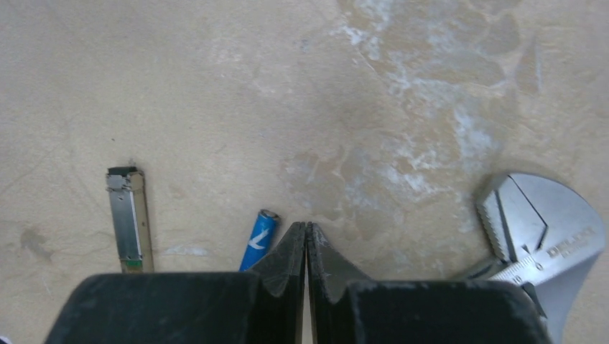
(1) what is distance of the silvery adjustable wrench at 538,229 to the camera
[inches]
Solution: 4.9
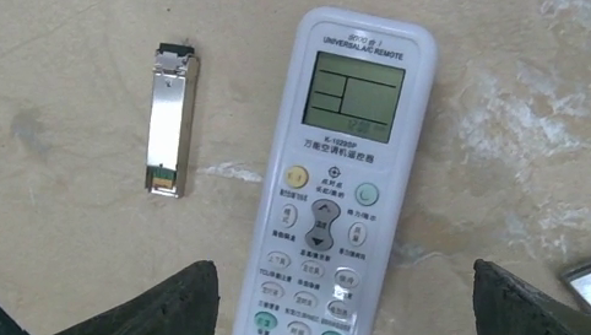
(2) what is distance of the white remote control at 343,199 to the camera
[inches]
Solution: 7.2
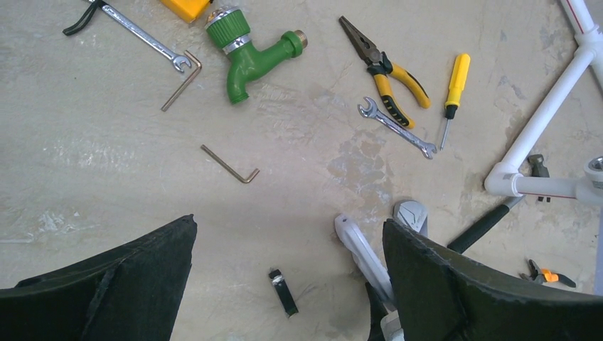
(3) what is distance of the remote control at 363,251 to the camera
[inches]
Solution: 13.1
